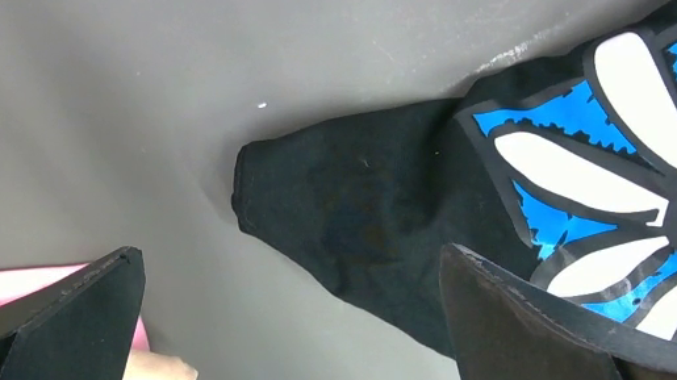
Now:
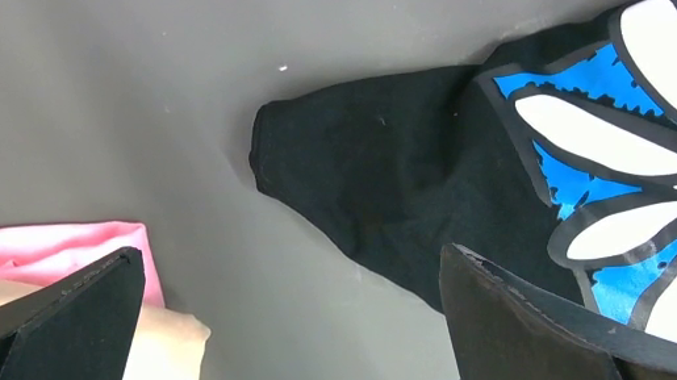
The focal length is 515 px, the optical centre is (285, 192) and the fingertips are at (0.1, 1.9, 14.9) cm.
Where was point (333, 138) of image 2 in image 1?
[316, 179]
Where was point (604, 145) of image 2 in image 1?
[580, 182]
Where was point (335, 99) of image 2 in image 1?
[317, 139]
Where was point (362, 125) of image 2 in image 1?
[345, 166]
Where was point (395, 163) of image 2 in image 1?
[378, 205]
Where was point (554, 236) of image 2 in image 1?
[534, 275]
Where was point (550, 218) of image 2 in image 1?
[530, 259]
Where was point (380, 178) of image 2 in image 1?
[364, 220]
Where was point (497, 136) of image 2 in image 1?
[478, 175]
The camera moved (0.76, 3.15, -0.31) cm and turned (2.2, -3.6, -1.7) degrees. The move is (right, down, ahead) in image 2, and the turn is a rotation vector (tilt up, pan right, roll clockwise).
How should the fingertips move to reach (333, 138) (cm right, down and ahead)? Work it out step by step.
In image 1: (316, 179)
Lens distortion: small
With the camera's turn undone = (316, 179) rotated by (-2.2, 3.6, 1.7) degrees = (349, 200)
Parallax in y = 200 − 138 = 62 px
Pixels from centre = 200 − 192 = 8 px
Depth = (focal length × move down − pixels from centre × move ahead) / parallax = (515 × 3.15 − 8 × (-0.31)) / 62 = (1622.25 − (-2.48)) / 62 = 1624.73 / 62 = 26.2 cm
Right of the camera = (x − centre x) × depth / focal length = (333 − 285) × 26.2 / 515 = 2.4 cm
Down from the camera = (y − centre y) × depth / focal length = (138 − 192) × 26.2 / 515 = -2.7 cm
From the fingertips = (right, down, depth) − fingertips = (2.4, -2.7, 26.2) − (0.1, 1.9, 14.9) = (2.3, -4.6, 11.3) cm
Would closing now pinch that exact spot? no
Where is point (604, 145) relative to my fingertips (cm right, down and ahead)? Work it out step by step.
In image 1: (580, 182)
Lens distortion: small
With the camera's turn undone = (580, 182) rotated by (-2.2, 3.6, 1.7) degrees = (625, 211)
Parallax in y = 211 − 145 = 66 px
Pixels from centre = 211 − 192 = 19 px
Depth = (focal length × move down − pixels from centre × move ahead) / parallax = (515 × 3.15 − 19 × (-0.31)) / 66 = (1622.25 − (-5.89)) / 66 = 1628.14 / 66 = 24.7 cm
Right of the camera ≈ 15.5 cm
Down from the camera ≈ -2.3 cm
From the fingertips = (right, down, depth) − fingertips = (15.5, -2.3, 24.7) − (0.1, 1.9, 14.9) = (15.4, -4.2, 9.8) cm
Would closing now pinch that exact spot? no
